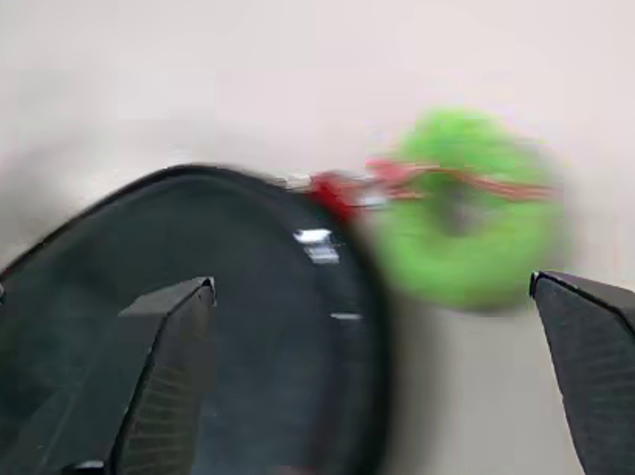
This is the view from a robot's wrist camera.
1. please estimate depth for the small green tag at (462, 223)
roughly 194 mm
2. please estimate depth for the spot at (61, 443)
roughly 62 mm
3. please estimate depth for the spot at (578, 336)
roughly 89 mm
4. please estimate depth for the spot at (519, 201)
roughly 190 mm
